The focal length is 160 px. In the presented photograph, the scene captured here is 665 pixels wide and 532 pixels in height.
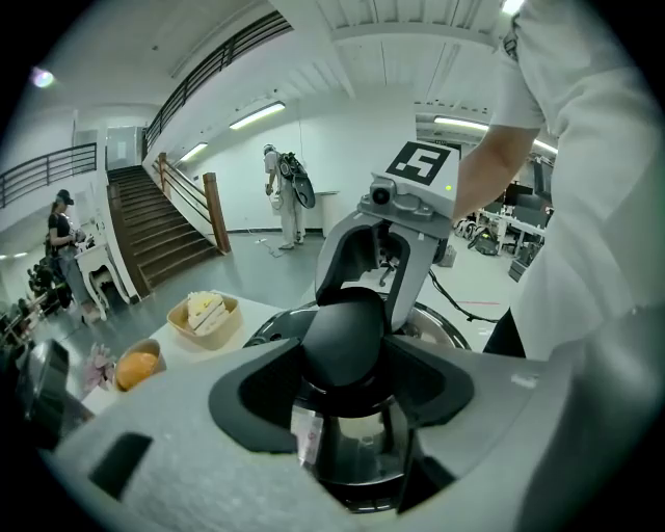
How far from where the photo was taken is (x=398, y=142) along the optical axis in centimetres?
201.8

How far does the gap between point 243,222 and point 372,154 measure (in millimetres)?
3296

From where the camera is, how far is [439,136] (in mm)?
2814

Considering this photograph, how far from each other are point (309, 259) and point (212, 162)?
13.220ft

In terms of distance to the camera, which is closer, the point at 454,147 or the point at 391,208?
the point at 391,208

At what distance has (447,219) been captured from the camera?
0.438ft

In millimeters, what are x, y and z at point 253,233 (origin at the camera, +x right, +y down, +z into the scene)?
(-1938, -712, 3347)

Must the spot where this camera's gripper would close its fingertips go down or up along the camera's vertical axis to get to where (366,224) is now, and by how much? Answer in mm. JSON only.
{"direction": "up", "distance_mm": 95}

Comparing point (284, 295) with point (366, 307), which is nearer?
point (366, 307)

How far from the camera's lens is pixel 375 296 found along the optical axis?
12.6cm

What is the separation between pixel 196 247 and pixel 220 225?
1.835 ft

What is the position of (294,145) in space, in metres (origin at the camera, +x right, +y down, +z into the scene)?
(-0.783, -2.196, 2.460)

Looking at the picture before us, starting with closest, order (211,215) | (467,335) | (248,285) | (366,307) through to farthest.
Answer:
(366,307), (467,335), (248,285), (211,215)

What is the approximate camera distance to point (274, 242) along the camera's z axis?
8.717 feet

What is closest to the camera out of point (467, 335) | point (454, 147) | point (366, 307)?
point (366, 307)

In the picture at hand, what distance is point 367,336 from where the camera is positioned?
0.099 m

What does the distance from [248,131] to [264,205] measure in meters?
1.718

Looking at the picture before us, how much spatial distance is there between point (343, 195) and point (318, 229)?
799 mm

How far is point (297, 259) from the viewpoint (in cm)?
201.2

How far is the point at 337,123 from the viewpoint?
2.114m

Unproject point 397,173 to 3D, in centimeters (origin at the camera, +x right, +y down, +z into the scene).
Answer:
(6.2, -9.4, 14.2)

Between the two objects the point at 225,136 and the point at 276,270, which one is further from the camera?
the point at 225,136

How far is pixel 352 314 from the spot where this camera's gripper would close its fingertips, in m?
0.017

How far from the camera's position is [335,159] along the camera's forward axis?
239.6 centimetres

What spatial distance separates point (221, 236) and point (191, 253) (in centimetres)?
56.9

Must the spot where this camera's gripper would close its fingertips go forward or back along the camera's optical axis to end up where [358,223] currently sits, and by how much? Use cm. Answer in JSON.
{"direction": "forward", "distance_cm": 5.7}

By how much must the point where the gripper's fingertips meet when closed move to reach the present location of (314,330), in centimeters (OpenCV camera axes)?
(-2.4, -0.5, -0.2)
